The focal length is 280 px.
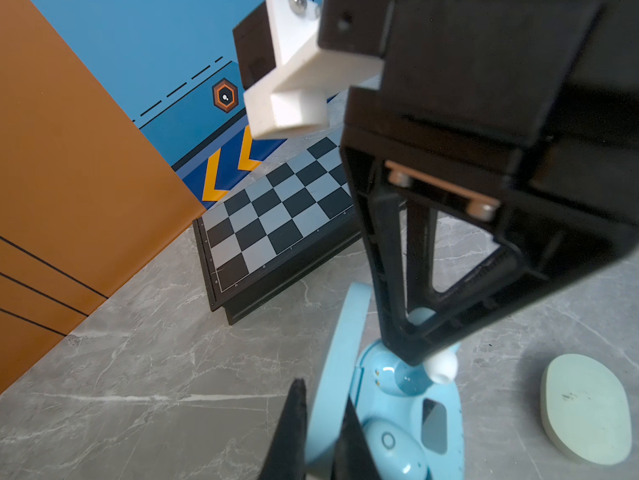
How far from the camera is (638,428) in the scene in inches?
7.32

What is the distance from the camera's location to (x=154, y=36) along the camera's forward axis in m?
0.36

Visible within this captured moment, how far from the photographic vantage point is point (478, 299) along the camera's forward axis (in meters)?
0.07

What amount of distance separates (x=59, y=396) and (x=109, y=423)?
10.6 cm

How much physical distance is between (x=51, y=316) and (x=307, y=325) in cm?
39.7

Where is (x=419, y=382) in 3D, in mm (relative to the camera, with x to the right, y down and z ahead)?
(38, 51, 109)

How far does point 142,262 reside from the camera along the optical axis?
1.527 feet

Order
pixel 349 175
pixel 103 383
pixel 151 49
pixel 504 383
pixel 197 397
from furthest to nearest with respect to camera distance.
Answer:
pixel 151 49 → pixel 103 383 → pixel 197 397 → pixel 504 383 → pixel 349 175

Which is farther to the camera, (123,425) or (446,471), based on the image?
(123,425)

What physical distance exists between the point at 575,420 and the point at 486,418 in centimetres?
5.2

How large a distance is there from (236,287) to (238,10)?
38.7cm

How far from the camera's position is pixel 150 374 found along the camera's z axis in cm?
32.5

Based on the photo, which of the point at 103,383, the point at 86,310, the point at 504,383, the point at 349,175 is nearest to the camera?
the point at 349,175

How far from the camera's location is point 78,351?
382mm

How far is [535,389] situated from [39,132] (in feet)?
1.81

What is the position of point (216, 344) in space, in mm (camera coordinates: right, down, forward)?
(-117, 111, 320)

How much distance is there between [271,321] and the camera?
31.5cm

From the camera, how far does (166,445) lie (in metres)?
0.27

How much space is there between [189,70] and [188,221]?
0.730ft

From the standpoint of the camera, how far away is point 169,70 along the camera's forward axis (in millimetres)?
388

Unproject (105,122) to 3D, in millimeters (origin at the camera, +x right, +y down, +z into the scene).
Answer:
(-281, -144, 363)

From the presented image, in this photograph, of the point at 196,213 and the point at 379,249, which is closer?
the point at 379,249

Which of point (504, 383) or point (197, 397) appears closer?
point (504, 383)
